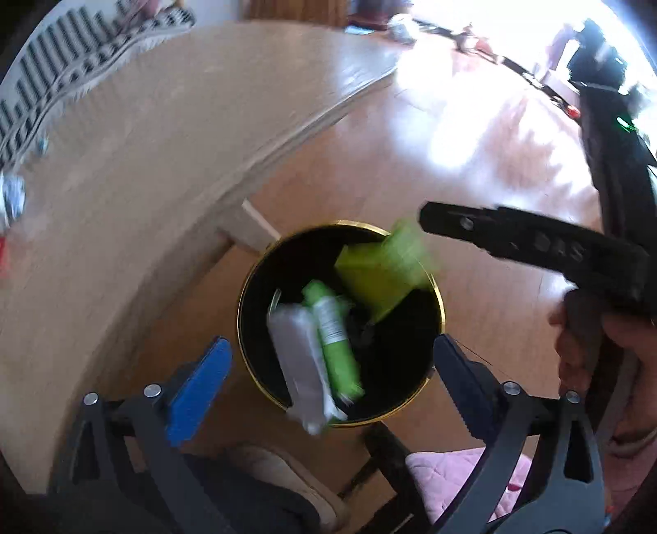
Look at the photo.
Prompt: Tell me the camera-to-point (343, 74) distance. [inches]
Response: 6.0 in

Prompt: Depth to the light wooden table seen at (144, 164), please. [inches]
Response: 4.4 in

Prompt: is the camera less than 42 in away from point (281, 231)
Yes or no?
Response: Yes

